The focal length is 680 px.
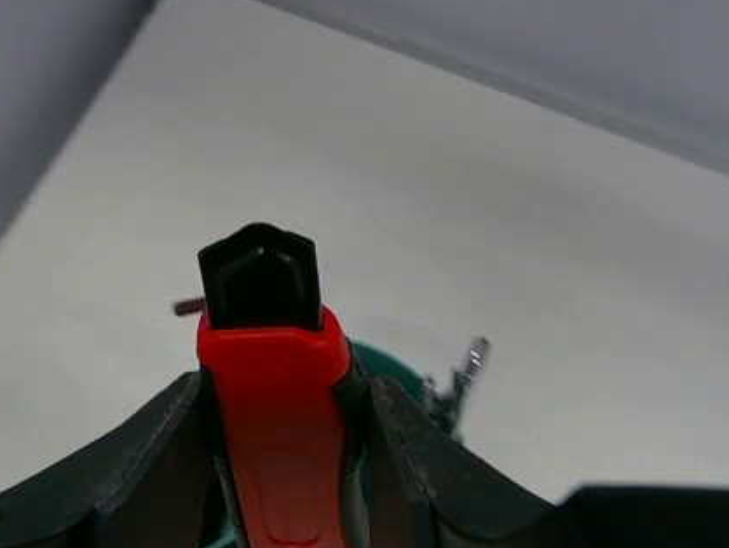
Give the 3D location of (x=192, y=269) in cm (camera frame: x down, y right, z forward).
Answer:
(-0.3, -11.3, 44.3)

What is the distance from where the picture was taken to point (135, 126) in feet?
1.584

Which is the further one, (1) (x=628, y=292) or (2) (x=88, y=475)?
(1) (x=628, y=292)

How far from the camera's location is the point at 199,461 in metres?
0.126

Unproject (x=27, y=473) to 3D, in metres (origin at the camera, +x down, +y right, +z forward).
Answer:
(0.118, -0.199, 0.381)

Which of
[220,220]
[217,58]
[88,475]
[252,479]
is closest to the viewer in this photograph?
[88,475]

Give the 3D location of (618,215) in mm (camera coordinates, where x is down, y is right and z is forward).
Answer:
(-40, 175, 489)

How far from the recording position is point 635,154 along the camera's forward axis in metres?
0.511

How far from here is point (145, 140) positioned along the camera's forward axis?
0.479 metres

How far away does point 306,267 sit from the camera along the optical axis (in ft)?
0.368

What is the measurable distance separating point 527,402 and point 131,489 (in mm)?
376

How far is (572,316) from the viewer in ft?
1.495

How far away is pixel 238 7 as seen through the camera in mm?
533

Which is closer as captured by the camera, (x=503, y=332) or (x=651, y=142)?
(x=503, y=332)

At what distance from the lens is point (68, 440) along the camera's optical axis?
0.391 meters

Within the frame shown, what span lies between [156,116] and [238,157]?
70 millimetres

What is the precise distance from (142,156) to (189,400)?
38.7 centimetres

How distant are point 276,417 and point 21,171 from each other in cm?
43.5

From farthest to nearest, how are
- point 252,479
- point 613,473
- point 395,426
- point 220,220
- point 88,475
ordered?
point 220,220 → point 613,473 → point 252,479 → point 395,426 → point 88,475

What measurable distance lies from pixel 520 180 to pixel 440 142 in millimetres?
63

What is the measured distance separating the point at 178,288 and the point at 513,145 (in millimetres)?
257

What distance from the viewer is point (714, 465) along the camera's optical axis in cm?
42.5

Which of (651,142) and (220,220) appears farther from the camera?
(651,142)
